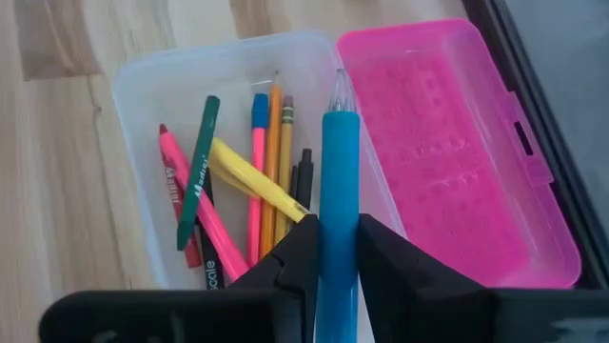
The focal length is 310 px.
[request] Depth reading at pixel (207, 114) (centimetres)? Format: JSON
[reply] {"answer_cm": 18.1}
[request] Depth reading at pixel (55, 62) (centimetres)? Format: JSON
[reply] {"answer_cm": 18.8}
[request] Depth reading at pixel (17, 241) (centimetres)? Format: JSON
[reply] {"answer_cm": 16.2}
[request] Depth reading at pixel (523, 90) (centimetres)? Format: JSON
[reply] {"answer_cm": 26.1}
